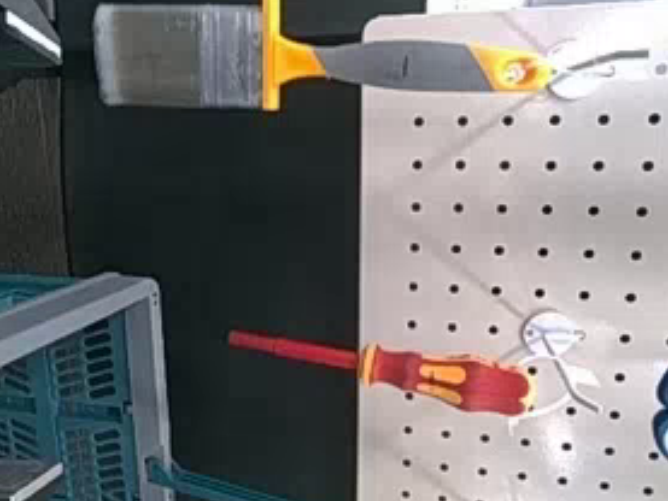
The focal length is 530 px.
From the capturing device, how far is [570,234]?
1.161 feet

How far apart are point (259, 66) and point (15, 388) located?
26.4cm

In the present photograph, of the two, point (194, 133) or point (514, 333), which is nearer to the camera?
point (514, 333)

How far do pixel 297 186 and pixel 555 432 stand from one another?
264mm

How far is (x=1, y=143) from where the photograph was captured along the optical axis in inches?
15.20

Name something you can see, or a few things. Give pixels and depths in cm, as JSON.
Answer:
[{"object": "brush", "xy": [264, 61], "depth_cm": 28.2}]

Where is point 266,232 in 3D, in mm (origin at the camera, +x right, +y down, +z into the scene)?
(-53, -14, 412)

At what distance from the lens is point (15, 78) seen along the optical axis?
1.302 feet

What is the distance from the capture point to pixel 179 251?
1.408 ft

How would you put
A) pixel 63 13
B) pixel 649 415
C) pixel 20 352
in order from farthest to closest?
1. pixel 63 13
2. pixel 649 415
3. pixel 20 352

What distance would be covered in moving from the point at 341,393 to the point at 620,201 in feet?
0.819

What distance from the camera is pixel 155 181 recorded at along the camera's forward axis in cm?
42.3

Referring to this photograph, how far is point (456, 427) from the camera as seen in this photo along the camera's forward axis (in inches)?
15.59

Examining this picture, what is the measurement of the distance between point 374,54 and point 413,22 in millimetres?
94

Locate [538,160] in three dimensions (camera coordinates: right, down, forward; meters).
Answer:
(0.134, -0.059, 0.349)

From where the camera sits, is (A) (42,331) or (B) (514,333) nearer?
(A) (42,331)

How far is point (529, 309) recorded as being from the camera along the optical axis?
1.208 ft

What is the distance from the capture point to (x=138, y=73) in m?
0.295
